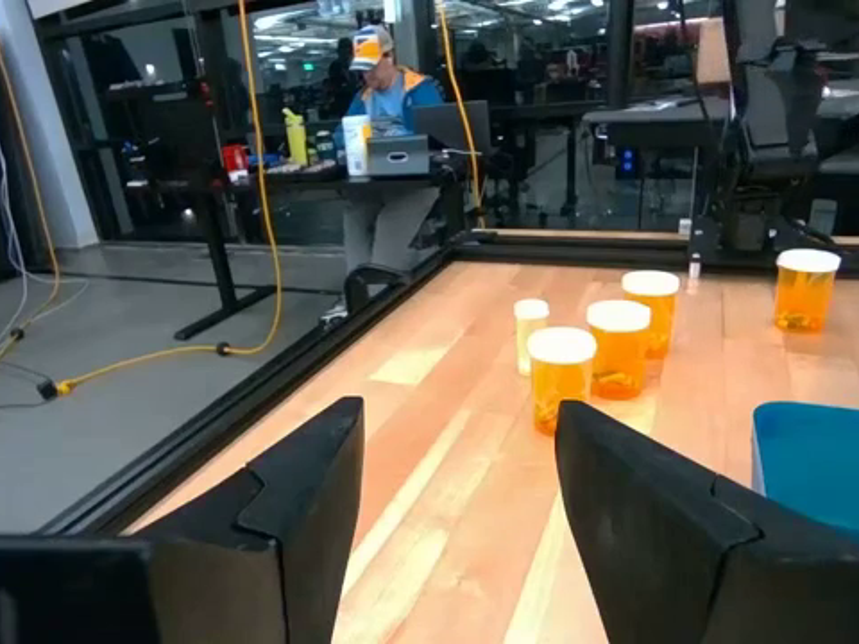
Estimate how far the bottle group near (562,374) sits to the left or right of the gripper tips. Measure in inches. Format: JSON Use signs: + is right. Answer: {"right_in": 3}
